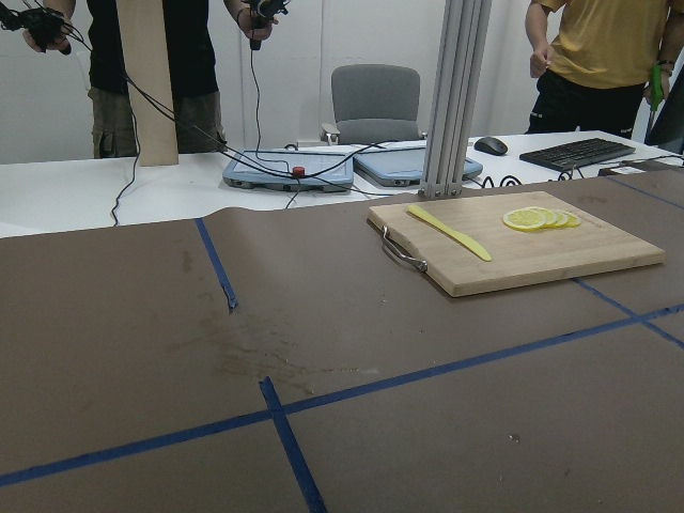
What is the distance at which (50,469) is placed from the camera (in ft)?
1.08

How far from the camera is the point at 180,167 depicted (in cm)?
124.0

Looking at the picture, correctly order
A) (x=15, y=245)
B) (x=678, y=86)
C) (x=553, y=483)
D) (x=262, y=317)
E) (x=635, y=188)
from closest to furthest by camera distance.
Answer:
(x=553, y=483)
(x=262, y=317)
(x=15, y=245)
(x=635, y=188)
(x=678, y=86)

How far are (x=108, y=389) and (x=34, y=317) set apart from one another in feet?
0.47

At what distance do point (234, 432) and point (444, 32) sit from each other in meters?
0.61

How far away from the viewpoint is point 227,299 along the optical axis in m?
0.53

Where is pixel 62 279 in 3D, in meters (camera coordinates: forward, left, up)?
(0.543, 0.306, -0.022)

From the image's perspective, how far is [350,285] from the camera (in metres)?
0.56

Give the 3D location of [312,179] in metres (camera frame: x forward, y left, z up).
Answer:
(1.112, 0.067, 0.180)

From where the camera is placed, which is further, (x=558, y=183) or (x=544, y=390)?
(x=558, y=183)

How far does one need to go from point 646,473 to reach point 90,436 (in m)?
0.40

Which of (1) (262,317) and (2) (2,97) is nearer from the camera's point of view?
(1) (262,317)

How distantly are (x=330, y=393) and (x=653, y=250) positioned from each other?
0.50 metres

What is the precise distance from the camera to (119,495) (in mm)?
316

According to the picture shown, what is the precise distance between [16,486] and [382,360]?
0.933 ft

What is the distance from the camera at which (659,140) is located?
3.726 ft

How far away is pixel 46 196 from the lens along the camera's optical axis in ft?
3.36

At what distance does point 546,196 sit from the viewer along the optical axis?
2.698 ft

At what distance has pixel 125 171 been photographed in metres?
1.19

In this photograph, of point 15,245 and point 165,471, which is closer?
point 165,471

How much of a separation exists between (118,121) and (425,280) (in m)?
1.29

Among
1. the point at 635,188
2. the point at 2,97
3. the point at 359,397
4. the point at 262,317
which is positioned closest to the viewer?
the point at 359,397

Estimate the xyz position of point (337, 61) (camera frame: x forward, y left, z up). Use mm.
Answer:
(2648, 29, 1055)
